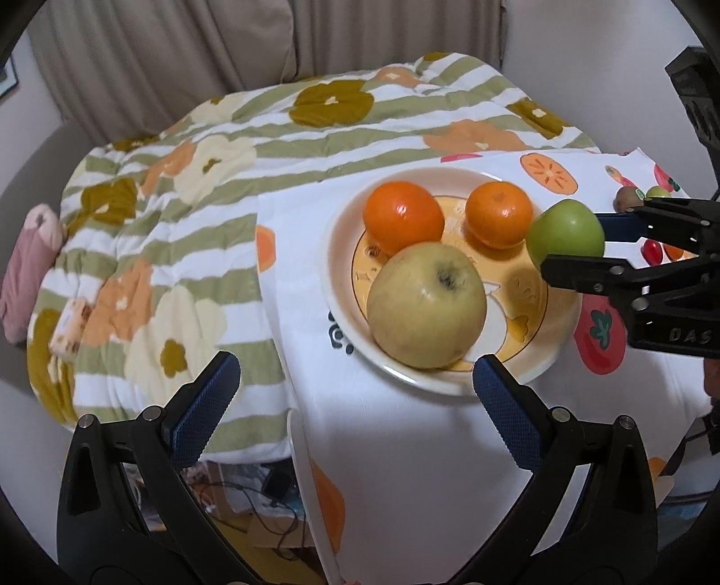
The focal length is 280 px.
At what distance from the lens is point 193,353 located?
0.400m

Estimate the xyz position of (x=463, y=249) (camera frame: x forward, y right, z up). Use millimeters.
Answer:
(215, 87, 22)

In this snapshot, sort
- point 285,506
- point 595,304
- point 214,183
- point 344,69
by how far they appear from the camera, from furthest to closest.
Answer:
point 344,69 > point 214,183 > point 285,506 > point 595,304

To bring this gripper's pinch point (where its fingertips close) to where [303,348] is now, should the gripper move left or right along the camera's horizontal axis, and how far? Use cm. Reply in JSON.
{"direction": "left", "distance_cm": 3.7}

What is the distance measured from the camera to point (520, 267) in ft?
0.658

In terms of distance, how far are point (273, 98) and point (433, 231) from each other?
35.87 inches

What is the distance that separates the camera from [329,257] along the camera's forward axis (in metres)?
0.190

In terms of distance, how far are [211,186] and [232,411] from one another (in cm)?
52.1

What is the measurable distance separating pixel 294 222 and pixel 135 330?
16.87 inches

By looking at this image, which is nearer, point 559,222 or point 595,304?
point 559,222

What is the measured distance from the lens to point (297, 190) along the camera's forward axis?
29.4cm

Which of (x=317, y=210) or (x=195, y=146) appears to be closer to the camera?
(x=317, y=210)

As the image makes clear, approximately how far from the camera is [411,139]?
0.609 m

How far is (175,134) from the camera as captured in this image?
0.864 meters

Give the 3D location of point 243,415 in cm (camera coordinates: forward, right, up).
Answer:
(40.3, -19.5, -24.0)

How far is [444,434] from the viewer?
0.148 metres

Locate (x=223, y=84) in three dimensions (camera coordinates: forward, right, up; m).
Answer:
(0.856, -0.561, 0.803)

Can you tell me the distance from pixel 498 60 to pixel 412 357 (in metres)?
1.566

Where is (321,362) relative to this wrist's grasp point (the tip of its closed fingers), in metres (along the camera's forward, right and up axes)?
(0.049, -0.024, -0.024)

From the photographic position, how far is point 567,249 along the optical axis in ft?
0.384

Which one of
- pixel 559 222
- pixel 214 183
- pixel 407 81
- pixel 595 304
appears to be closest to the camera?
pixel 559 222

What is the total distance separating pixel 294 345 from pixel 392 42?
4.351 feet

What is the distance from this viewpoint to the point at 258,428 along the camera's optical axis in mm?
410

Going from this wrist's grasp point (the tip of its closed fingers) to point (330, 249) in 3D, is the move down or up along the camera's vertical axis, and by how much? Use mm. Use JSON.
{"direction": "up", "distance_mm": 53}

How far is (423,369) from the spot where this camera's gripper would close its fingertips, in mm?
50

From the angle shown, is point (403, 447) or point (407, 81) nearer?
point (403, 447)
